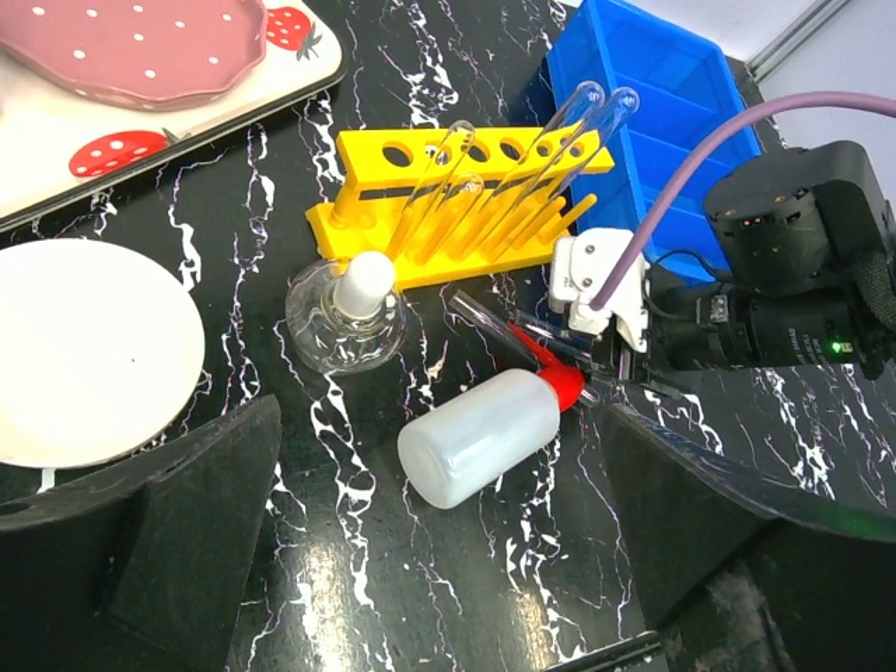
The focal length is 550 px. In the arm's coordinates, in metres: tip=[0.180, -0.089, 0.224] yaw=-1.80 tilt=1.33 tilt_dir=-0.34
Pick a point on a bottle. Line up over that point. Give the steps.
Bottle: pixel (483, 434)
Spot straight below the gripper: (301, 514)
Error right in the image ≈ 0.098 m
Error up in the image ≈ 0.048 m
Image right, in the arm's axes = (cos(yaw), sin(yaw)) = (cos(-1.80), sin(-1.80)) = (-0.227, -0.974)
Image up, in the arm's axes = (-sin(yaw), cos(yaw)) = (0.974, -0.227)
Move = error right * image right + error up * image up = 0.098 * (-0.227, -0.974) + 0.048 * (0.974, -0.227) = (0.025, -0.106) m
Goal = tip + move = (0.180, -0.089) + (0.025, -0.106) = (0.205, -0.195) m
Distance to move = sqrt(0.025^2 + (-0.106)^2) = 0.109 m
Lined up already (within 0.02 m)? 0.109 >= 0.02, so no
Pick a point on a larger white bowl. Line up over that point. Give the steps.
Larger white bowl: pixel (84, 350)
Spot straight below the gripper: (301, 514)
Error right in the image ≈ -0.134 m
Error up in the image ≈ 0.079 m
Image right, in the arm's axes = (cos(yaw), sin(yaw)) = (cos(-1.80), sin(-1.80)) = (-0.227, -0.974)
Image up, in the arm's axes = (-sin(yaw), cos(yaw)) = (0.974, -0.227)
Move = error right * image right + error up * image up = -0.134 * (-0.227, -0.974) + 0.079 * (0.974, -0.227) = (0.107, 0.113) m
Goal = tip + move = (0.180, -0.089) + (0.107, 0.113) = (0.287, 0.024) m
Distance to move = sqrt(0.107^2 + 0.113^2) = 0.156 m
Lined up already (within 0.02 m)? 0.156 >= 0.02, so no
